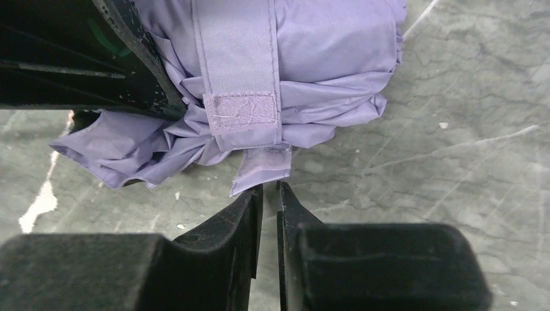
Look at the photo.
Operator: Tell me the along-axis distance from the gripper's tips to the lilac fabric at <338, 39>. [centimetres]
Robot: 1.8 centimetres forward.
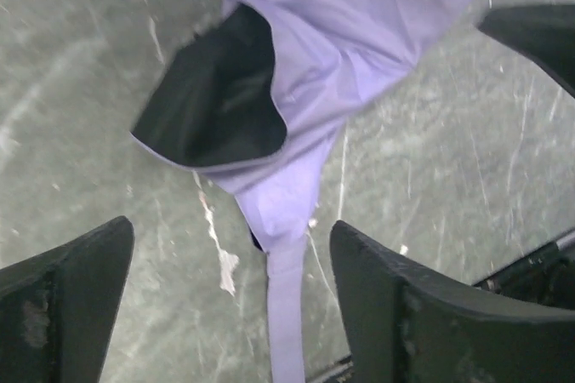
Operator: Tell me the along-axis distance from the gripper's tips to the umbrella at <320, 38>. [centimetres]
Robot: 12.2 centimetres forward.
